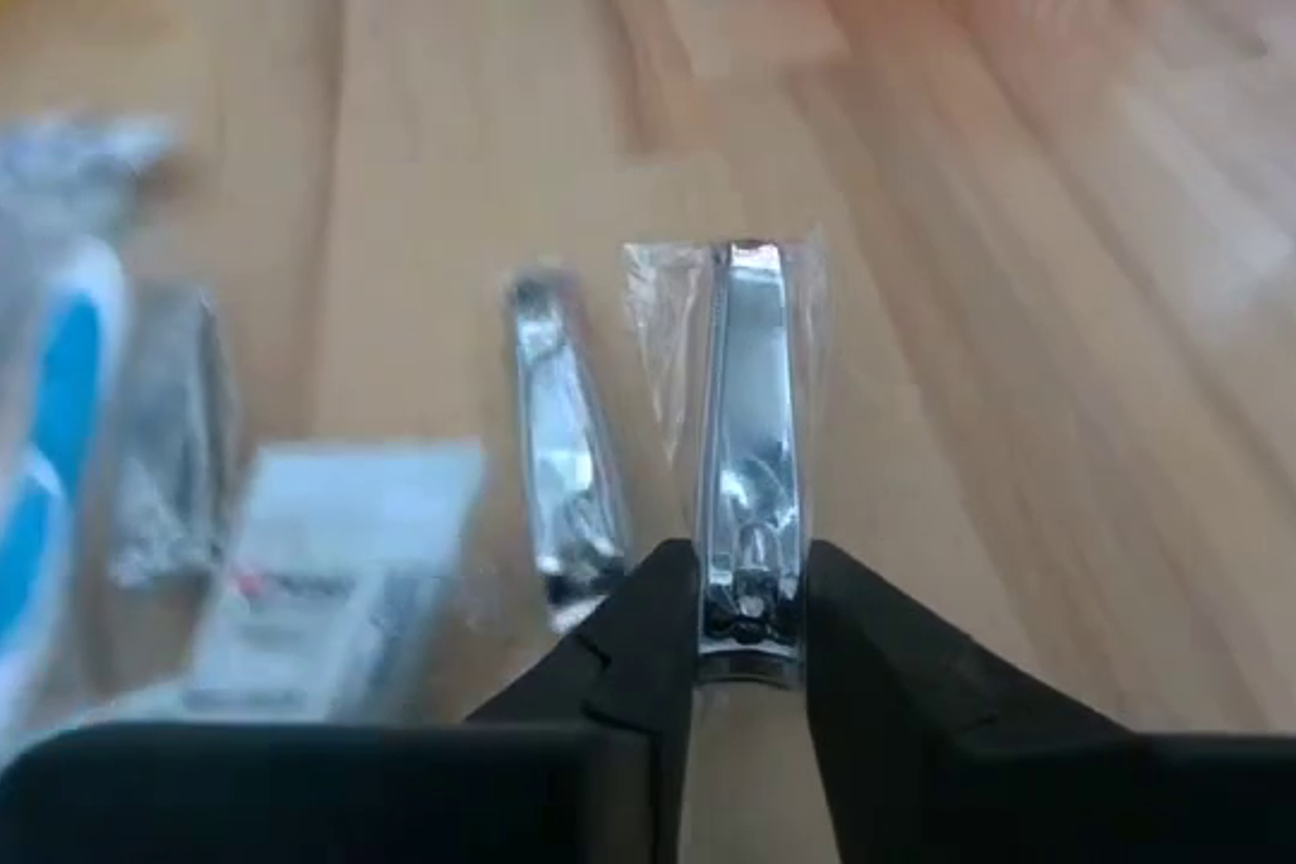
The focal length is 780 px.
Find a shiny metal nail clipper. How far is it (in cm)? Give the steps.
Position in the image: (577, 502)
Opposite edges: (522, 456), (610, 444)
Span in pixels = sqrt((610 - 522)^2 + (456 - 444)^2) = 89 px
True span: about 1.5 cm
Depth = focal length * true span / span in pixels = 780 * 1.5 / 89 = 13.1 cm
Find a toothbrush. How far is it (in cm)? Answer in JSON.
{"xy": [22, 579], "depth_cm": 11.5}
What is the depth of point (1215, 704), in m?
0.109
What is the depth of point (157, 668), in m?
0.116
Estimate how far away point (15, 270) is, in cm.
15.8
